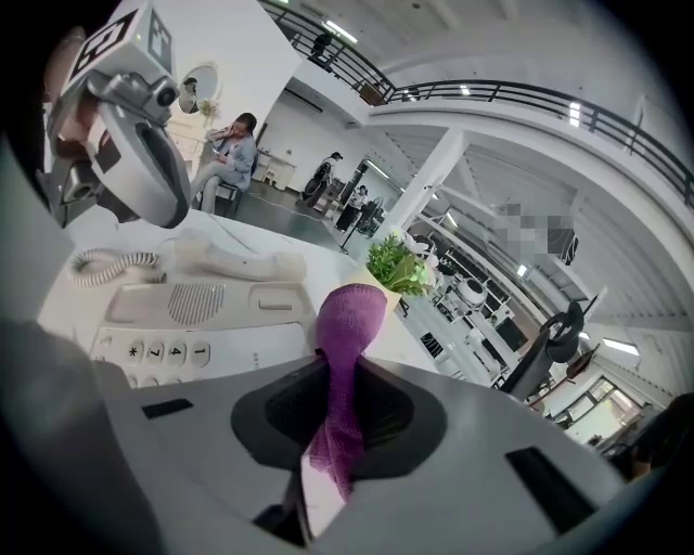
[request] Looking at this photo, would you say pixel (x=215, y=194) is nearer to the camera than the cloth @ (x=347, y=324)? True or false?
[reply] False
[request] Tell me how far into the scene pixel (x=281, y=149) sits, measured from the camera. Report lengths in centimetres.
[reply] Pixel (x=281, y=149) sits about 321 centimetres away.
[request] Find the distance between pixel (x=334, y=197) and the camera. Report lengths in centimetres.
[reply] 418 centimetres from the camera.
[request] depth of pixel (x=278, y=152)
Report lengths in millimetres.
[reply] The depth is 3233 millimetres.
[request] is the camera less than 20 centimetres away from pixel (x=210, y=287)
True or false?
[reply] True
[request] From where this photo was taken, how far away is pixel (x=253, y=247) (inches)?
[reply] It's roughly 12 inches from the lens.
